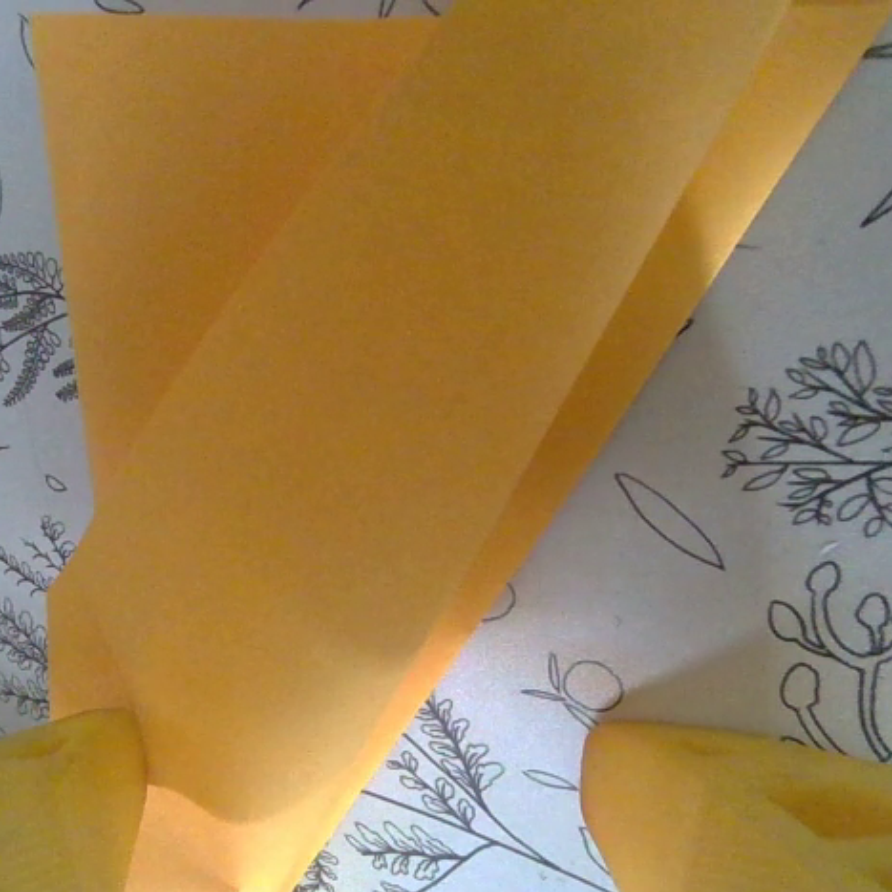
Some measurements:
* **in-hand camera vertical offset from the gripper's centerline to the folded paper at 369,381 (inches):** 1.8 up
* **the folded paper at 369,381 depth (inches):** 3.0
